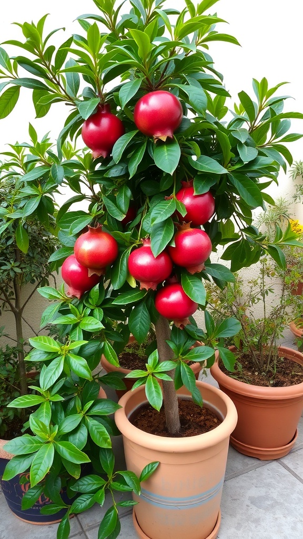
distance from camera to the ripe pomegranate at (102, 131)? ~90.8 cm
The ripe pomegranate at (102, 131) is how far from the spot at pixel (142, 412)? ~82.7 cm
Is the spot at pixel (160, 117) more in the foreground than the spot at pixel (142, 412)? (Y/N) Y
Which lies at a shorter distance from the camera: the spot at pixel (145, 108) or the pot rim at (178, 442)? the spot at pixel (145, 108)
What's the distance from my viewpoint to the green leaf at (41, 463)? ~93.9 cm
